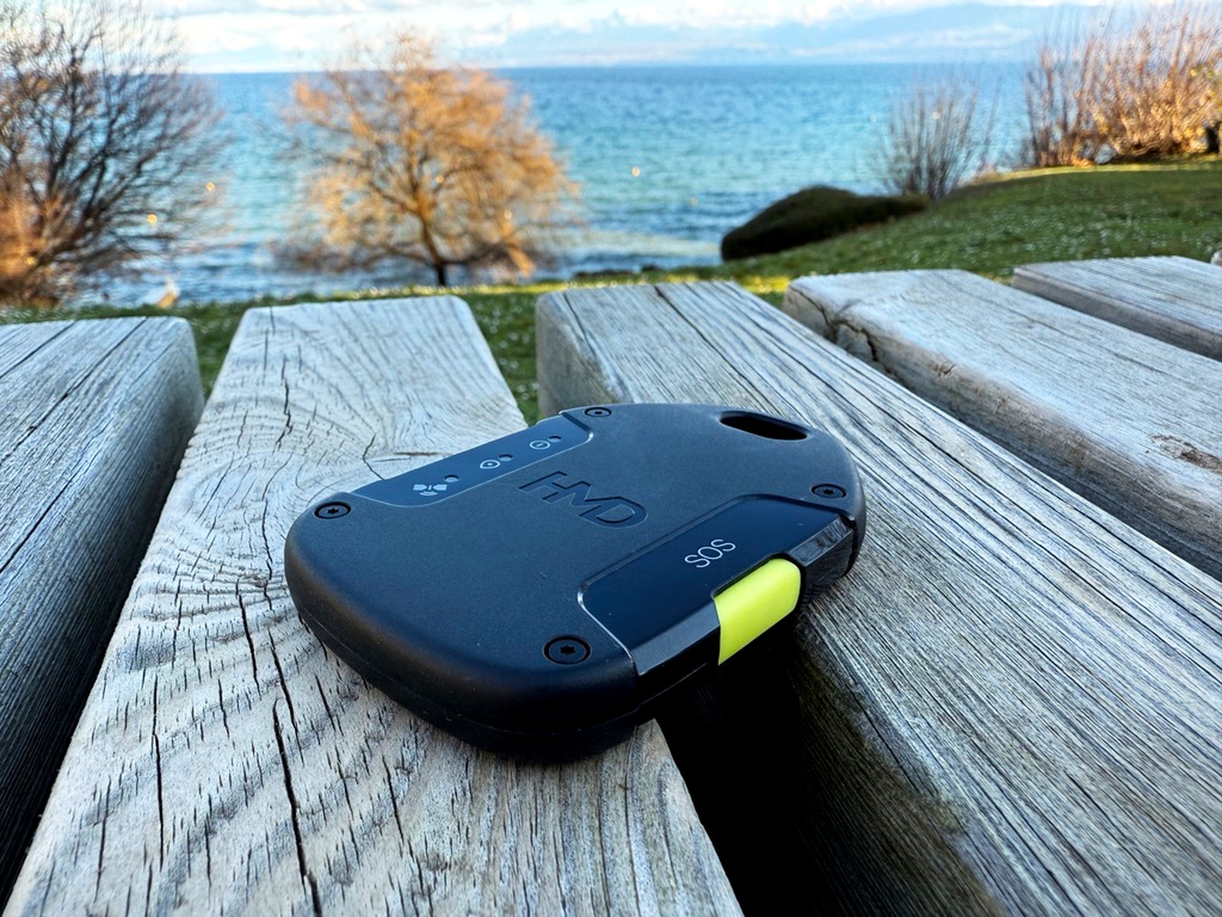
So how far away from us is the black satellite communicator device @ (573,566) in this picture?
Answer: approx. 15.4 centimeters
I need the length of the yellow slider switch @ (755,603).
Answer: approx. 1.6 centimeters
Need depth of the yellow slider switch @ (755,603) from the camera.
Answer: approx. 15.4 centimeters
